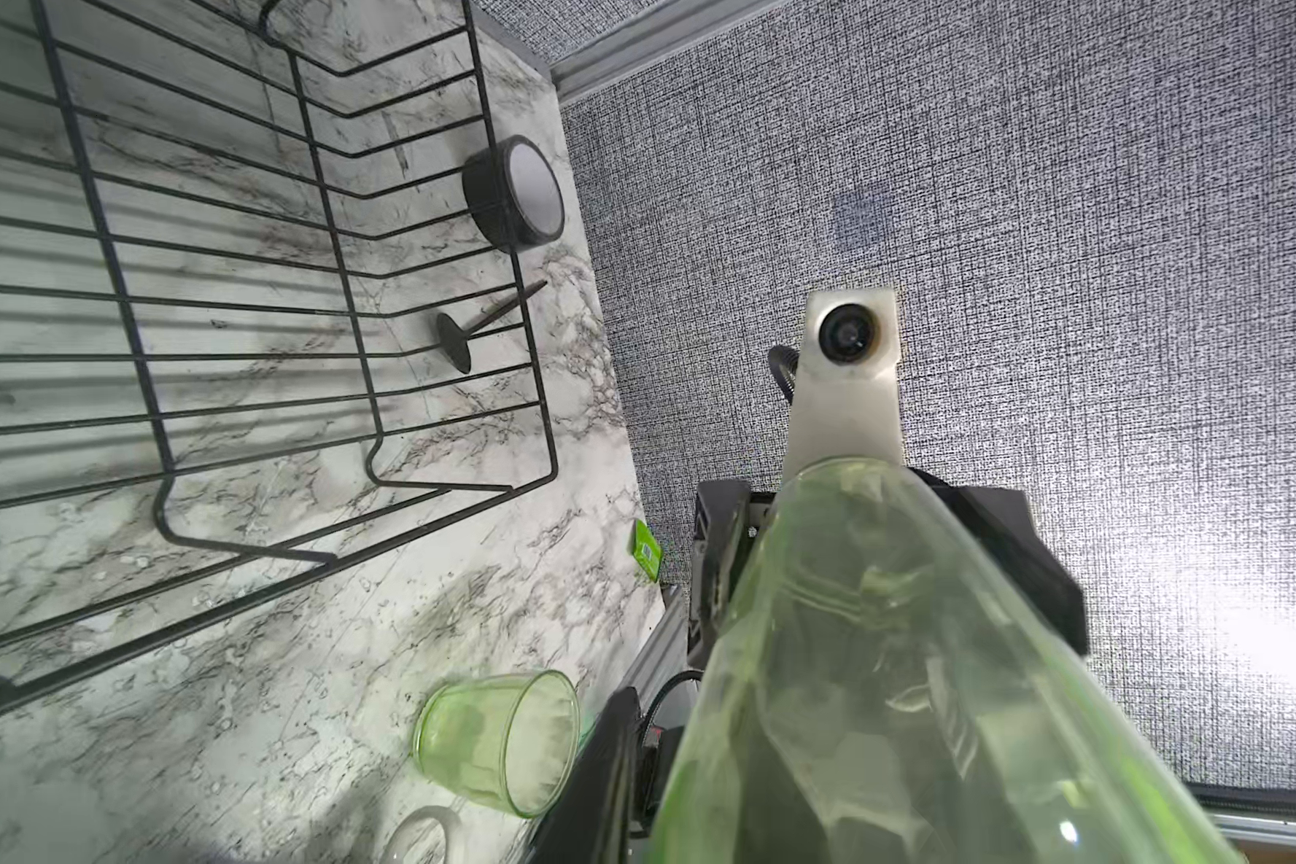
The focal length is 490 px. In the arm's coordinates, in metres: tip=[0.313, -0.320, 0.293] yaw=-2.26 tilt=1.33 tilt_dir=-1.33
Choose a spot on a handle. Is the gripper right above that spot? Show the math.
Handle: at (432, 814)
Spot straight below the gripper: (21, 694)
Offset right in the image ≈ 0.181 m
Offset up in the image ≈ -0.069 m
Image right, in the arm's axes = (cos(yaw), sin(yaw)) = (cos(-2.26), sin(-2.26)) = (-0.636, -0.772)
Image up, in the arm's axes = (-sin(yaw), cos(yaw)) = (0.772, -0.636)
Move = offset right × image right + offset up × image up = 0.181 × (-0.636, -0.772) + (-0.069) × (0.772, -0.636) = (-0.168, -0.096) m
Target = tip + move = (0.313, -0.320) + (-0.168, -0.096) = (0.145, -0.416) m
Distance to move = √((-0.168)² + (-0.096)²) = 0.193 m
Lined up (within 0.02 m)? 0.193 ≥ 0.02, so no
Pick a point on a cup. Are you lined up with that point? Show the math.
Cup: at (496, 731)
Spot straight below the gripper: (21, 694)
Offset right in the image ≈ 0.182 m
Offset up in the image ≈ -0.026 m
Image right, in the arm's axes = (cos(yaw), sin(yaw)) = (cos(-2.26), sin(-2.26)) = (-0.636, -0.772)
Image up, in the arm's axes = (-sin(yaw), cos(yaw)) = (0.772, -0.636)
Move = offset right × image right + offset up × image up = 0.182 × (-0.636, -0.772) + (-0.026) × (0.772, -0.636) = (-0.136, -0.124) m
Target = tip + move = (0.313, -0.320) + (-0.136, -0.124) = (0.177, -0.444) m
Distance to move = √((-0.136)² + (-0.124)²) = 0.184 m
Lined up (within 0.02 m)? 0.184 ≥ 0.02, so no
